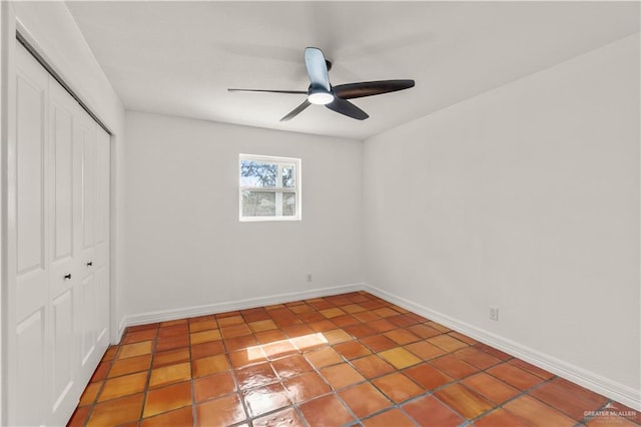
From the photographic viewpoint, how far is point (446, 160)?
3.24 metres

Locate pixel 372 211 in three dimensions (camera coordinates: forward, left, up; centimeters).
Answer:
(446, -79, 2)

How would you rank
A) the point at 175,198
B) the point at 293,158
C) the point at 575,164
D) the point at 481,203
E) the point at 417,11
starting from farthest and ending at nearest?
the point at 293,158, the point at 175,198, the point at 481,203, the point at 575,164, the point at 417,11

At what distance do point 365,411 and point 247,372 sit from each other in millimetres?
989

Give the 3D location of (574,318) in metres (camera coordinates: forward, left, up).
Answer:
(2.21, -1.94, -0.80)

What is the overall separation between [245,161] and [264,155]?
0.27 m

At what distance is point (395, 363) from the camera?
2.47 meters

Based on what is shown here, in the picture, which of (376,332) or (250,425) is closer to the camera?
(250,425)

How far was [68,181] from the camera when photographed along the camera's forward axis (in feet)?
5.82

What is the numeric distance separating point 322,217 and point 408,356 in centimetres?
229

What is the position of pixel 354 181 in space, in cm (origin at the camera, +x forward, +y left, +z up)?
(462, -54, 50)

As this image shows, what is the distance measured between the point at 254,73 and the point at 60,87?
4.21 feet

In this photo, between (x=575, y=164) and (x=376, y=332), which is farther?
(x=376, y=332)

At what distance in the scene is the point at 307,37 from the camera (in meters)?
1.92

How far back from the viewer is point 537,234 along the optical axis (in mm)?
2432

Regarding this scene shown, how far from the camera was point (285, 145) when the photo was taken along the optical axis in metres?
4.09

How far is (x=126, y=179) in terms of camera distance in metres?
3.24

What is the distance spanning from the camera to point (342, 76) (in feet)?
8.11

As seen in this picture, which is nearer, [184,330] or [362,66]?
[362,66]

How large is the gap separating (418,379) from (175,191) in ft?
10.4

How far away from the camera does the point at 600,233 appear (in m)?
2.07

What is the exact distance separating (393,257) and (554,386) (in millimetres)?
2139

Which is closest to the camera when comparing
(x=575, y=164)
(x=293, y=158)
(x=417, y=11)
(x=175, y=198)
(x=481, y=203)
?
(x=417, y=11)
